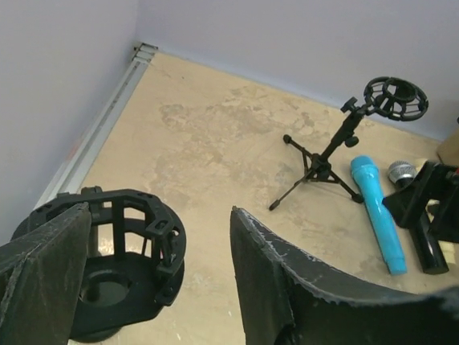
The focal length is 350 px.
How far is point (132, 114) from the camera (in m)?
0.712
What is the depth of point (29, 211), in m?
0.572
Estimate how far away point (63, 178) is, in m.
0.607
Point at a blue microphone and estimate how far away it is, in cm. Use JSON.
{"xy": [364, 168], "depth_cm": 68.3}
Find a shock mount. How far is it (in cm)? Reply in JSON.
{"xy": [397, 101], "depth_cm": 54.7}
